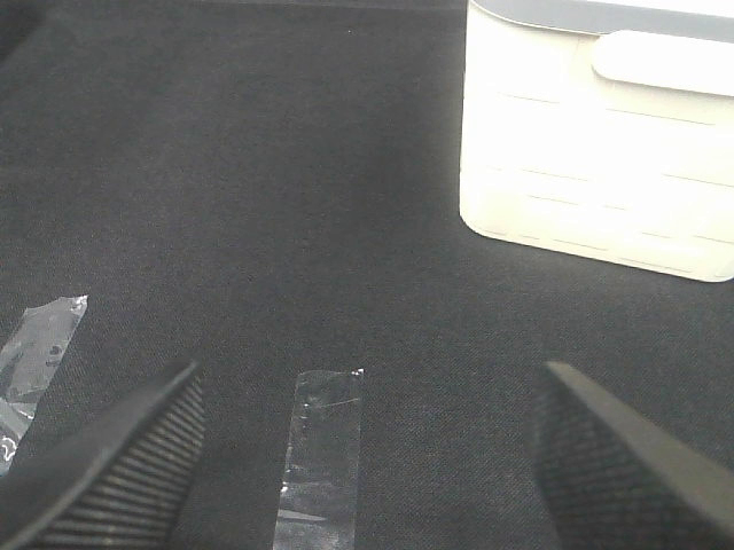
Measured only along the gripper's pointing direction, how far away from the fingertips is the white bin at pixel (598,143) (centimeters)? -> The white bin at pixel (598,143) is 25.4 cm ahead.
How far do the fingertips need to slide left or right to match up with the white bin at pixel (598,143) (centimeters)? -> I'd say 14.8 cm right.
